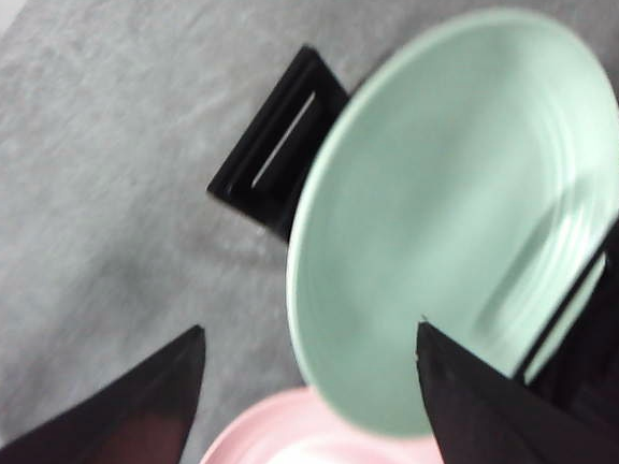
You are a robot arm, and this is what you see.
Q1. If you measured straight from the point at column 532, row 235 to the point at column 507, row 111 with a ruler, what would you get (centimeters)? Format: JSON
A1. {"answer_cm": 7.9}

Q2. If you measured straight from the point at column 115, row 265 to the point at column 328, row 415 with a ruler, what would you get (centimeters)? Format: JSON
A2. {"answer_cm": 24.1}

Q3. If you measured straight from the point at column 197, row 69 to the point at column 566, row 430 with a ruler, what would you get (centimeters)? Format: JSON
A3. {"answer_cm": 45.3}

